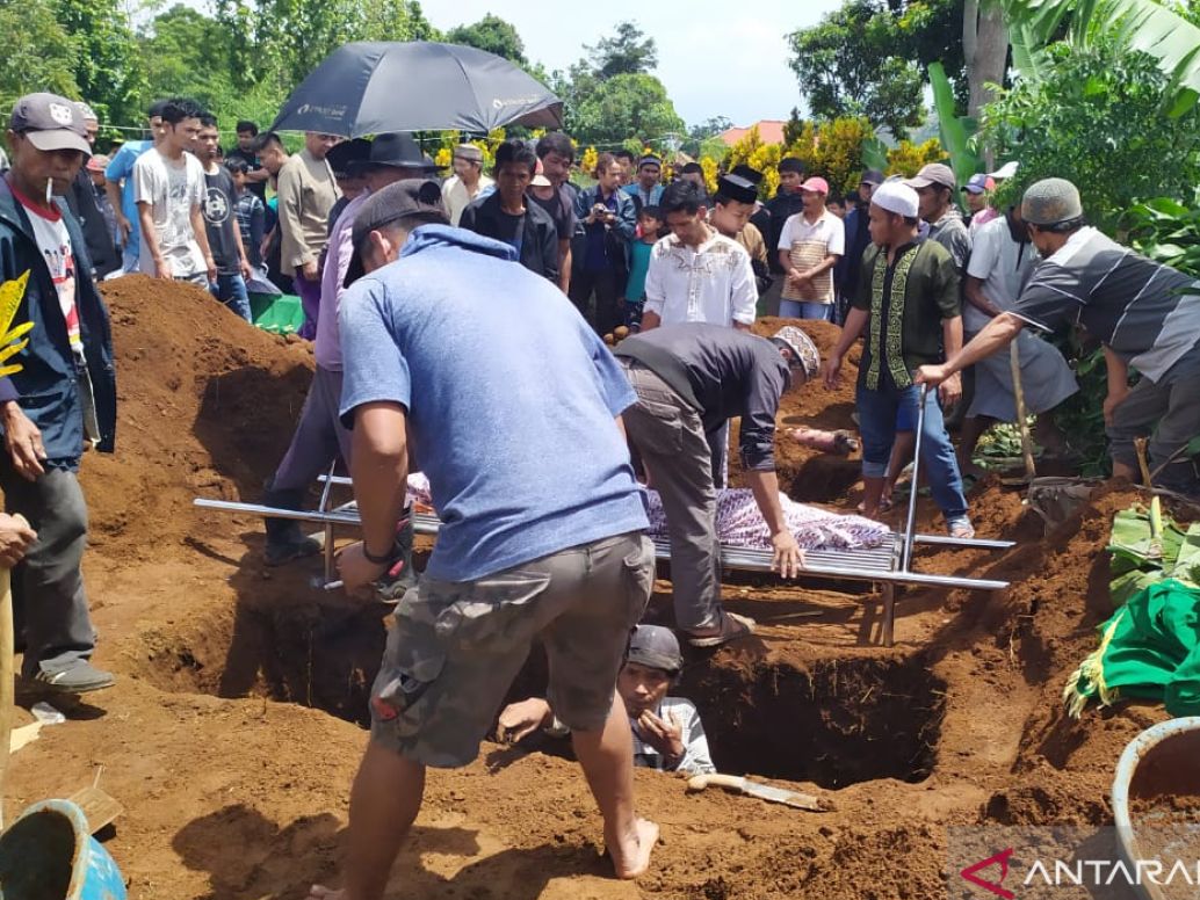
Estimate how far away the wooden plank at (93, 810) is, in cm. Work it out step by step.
Endpoints: (83, 787), (110, 825)
Real size ~ 14.4 cm
Size in the image = sqrt((110 - 83)**2 + (825 - 787)**2) = 47 px
Focal length ~ 1230 px
Depth = focal length * real size / size in the image = 1230 * 14.4 / 47 = 376.9 cm
